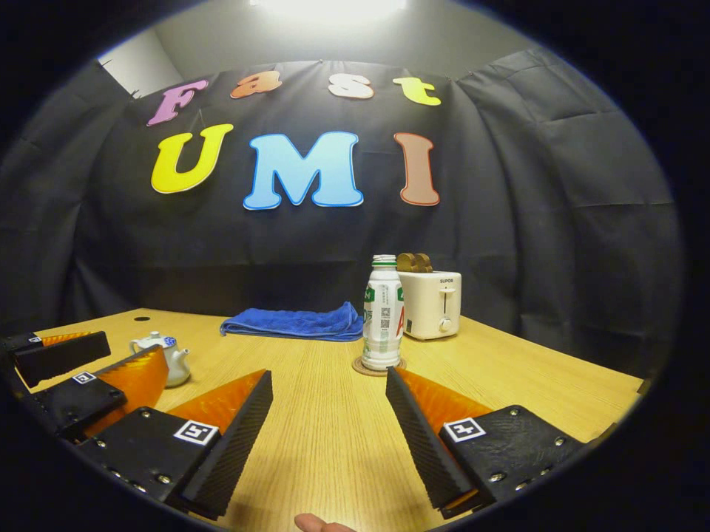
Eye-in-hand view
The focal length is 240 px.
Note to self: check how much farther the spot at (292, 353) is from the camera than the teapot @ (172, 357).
~192 mm.
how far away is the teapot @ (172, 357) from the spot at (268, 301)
~435 mm.
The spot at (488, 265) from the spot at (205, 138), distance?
~1102 mm.
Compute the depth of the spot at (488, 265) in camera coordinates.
~715 mm.
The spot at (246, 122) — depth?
~619 mm.
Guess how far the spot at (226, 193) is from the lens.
~604 mm.
